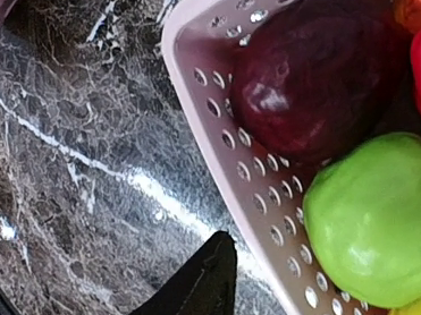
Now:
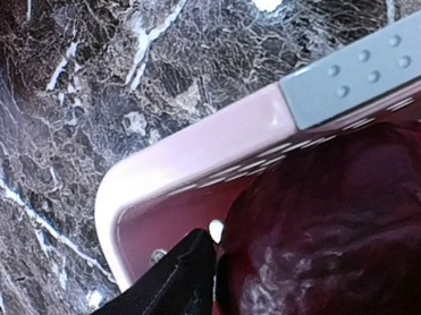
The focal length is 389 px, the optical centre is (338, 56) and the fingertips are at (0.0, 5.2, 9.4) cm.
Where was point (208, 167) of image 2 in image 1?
out of view
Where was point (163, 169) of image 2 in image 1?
out of view
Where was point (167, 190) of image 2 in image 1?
[210, 14]
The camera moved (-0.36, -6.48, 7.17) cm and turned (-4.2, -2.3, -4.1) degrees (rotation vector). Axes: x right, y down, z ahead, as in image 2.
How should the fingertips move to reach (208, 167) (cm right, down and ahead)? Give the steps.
In image 1: out of view, so can't triangulate
Depth by eye ≈ 7.7 cm
Right of the camera ≈ -2.8 cm
Down from the camera ≈ 2.3 cm
From the fingertips = (right, down, depth) - fingertips = (-2.8, 2.3, 7.7) - (0.0, 5.2, 9.4) = (-2.8, -2.9, -1.7) cm
Would the fingertips close on that exact spot? no
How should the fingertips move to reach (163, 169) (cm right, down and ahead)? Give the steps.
In image 1: out of view, so can't triangulate
Depth by eye ≈ 7.8 cm
Right of the camera ≈ -3.9 cm
Down from the camera ≈ 2.5 cm
From the fingertips = (right, down, depth) - fingertips = (-3.9, 2.5, 7.8) - (0.0, 5.2, 9.4) = (-3.9, -2.7, -1.6) cm
Would the fingertips close on that exact spot? no
